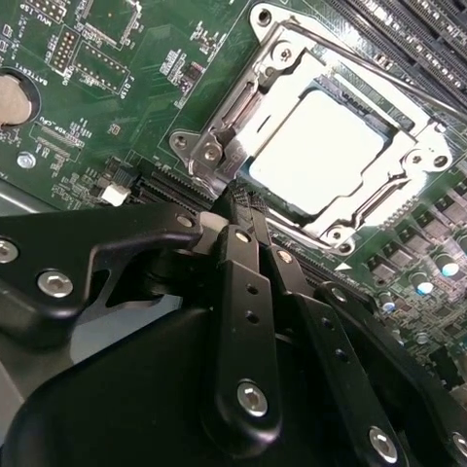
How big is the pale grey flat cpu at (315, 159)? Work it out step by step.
True size ≈ 4.3 cm
Opposite edges: (284, 199), (353, 113)
Size in the image = √((353 − 284)² + (199 − 113)²) = 110 px
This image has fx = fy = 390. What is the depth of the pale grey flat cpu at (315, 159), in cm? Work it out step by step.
Distance from the camera = focal length × true size ÷ size in the image = 390 × 4.3 ÷ 110 = 15.2 cm
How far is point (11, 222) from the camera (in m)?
0.078
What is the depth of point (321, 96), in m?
0.140
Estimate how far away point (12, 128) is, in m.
0.162
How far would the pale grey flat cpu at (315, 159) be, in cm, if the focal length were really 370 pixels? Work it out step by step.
Distance from the camera = focal length × true size ÷ size in the image = 370 × 4.3 ÷ 110 = 14.5 cm
